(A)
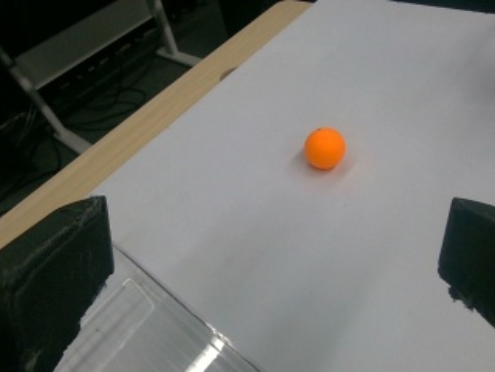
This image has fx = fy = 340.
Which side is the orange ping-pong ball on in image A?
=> Right.
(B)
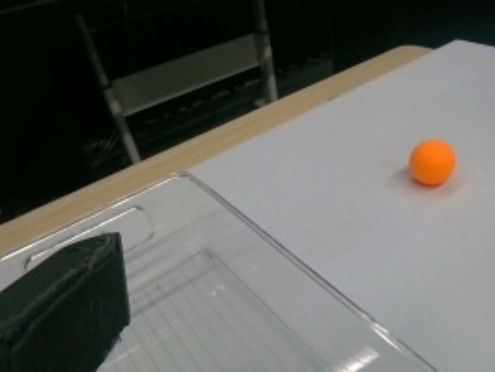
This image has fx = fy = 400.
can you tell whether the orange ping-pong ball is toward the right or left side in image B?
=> Right.
